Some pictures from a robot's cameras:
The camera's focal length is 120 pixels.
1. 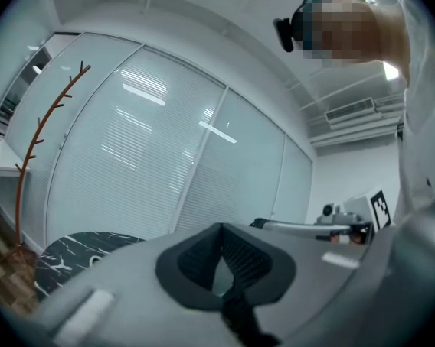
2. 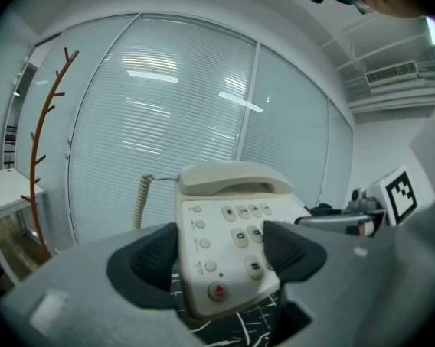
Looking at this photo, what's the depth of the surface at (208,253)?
The depth is 7.6 cm.
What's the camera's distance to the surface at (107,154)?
It's about 50.6 cm away.
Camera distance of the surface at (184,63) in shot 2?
Roughly 54.8 cm from the viewpoint.
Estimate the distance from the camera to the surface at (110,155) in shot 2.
Somewhere near 51.3 cm.
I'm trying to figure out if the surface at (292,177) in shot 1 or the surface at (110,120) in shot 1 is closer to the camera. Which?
The surface at (110,120) in shot 1 is in front.
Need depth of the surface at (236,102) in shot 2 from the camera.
Estimated at 68.2 cm.
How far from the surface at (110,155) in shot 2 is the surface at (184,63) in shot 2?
I get 73.7 cm.
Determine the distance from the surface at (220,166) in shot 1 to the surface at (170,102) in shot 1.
My estimate is 74.7 cm.
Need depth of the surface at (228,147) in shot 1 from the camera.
I'd estimate 112.0 cm.
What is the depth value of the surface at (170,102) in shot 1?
I'd estimate 86.9 cm.
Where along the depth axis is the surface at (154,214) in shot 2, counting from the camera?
Somewhere near 63.5 cm.
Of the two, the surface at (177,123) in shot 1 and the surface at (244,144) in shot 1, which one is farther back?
The surface at (244,144) in shot 1, it's more distant.
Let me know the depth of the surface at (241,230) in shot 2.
9.7 cm or so.
